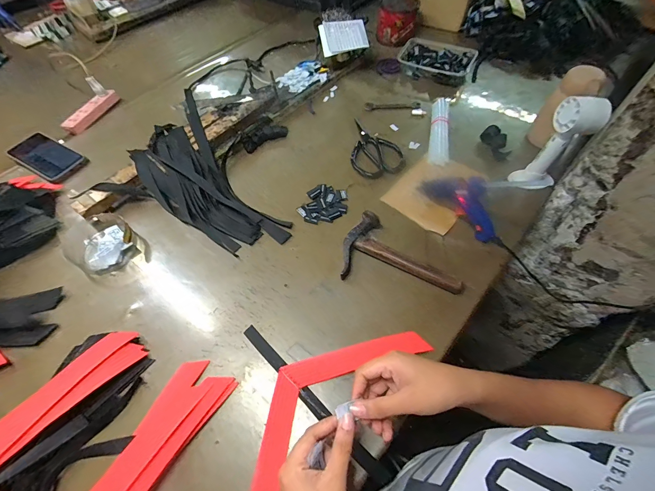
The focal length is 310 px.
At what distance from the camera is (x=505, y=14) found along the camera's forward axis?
0.828 m

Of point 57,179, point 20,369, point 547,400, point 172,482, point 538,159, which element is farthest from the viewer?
point 57,179

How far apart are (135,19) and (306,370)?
1228 millimetres

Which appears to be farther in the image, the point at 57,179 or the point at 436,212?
the point at 57,179

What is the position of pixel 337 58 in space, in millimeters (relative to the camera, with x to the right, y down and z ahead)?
(25, -463, 775)

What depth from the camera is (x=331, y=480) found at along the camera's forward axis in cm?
28.7

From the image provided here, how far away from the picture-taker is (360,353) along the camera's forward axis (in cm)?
43.0

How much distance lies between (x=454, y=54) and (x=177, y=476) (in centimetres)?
98.4

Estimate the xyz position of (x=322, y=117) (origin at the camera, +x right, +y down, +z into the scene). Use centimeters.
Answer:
(-1.3, -30.2, 73.8)

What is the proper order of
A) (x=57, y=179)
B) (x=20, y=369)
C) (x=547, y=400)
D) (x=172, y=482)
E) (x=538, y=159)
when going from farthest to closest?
(x=57, y=179) > (x=538, y=159) > (x=20, y=369) > (x=172, y=482) > (x=547, y=400)

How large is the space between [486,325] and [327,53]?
829 mm

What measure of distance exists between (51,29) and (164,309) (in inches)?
44.05

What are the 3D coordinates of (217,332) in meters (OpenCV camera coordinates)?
(-0.161, 0.127, 0.459)

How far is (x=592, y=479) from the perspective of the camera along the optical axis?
21.5 cm

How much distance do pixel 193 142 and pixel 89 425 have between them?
48.4 centimetres

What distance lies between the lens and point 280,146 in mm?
677

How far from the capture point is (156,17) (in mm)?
1054

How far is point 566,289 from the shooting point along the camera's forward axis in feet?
1.964

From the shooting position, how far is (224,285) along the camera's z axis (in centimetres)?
49.6

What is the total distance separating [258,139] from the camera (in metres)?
0.662

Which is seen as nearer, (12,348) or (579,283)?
(12,348)

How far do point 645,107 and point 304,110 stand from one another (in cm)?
57.8

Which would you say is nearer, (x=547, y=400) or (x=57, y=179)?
(x=547, y=400)
